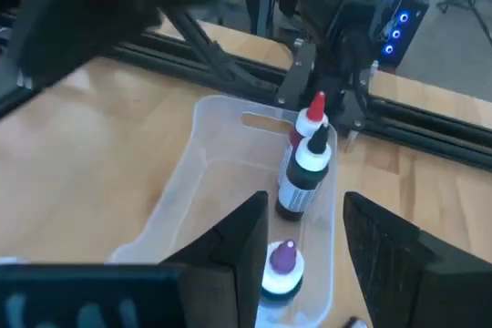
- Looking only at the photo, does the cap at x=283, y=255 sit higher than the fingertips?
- No.
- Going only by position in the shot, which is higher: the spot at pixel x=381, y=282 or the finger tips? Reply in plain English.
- In the shot, the finger tips appear higher than the spot at pixel x=381, y=282.
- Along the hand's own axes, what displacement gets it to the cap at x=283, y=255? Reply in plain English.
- 0.8 cm left, 4.7 cm down and 3.6 cm forward in the hand's frame.
